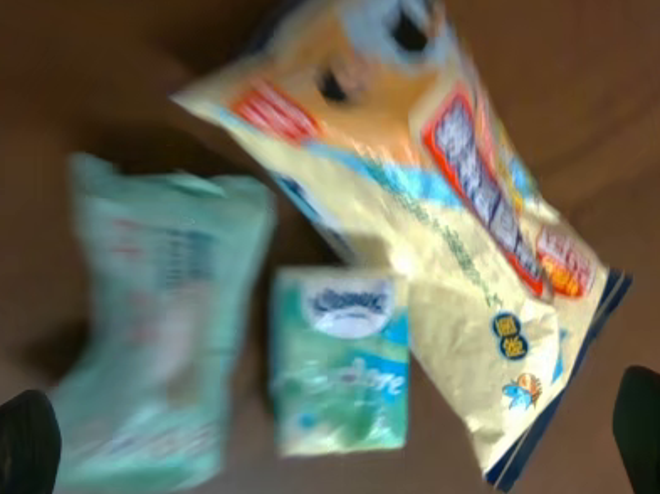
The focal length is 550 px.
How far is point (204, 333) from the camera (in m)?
0.202
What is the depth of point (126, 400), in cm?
19.3
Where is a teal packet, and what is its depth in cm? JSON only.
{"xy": [172, 229], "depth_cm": 19.2}
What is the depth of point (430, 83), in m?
0.209
